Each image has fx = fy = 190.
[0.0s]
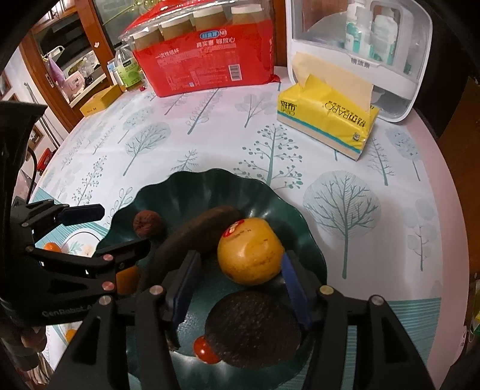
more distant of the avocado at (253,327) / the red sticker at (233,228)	The red sticker.
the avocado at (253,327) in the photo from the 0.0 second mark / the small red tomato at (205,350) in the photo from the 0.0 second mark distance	5.6cm.
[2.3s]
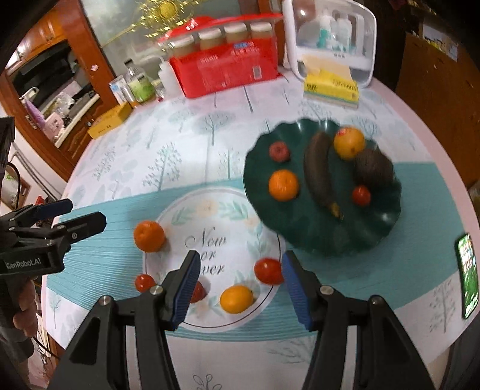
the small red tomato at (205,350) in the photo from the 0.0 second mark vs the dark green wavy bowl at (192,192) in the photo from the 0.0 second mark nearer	The small red tomato.
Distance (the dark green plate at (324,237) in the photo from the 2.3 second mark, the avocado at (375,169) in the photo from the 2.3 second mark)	11.2cm.
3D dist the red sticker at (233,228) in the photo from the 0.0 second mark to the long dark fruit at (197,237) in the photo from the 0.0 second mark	3.4cm.
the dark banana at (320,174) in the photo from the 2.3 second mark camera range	21.2cm.
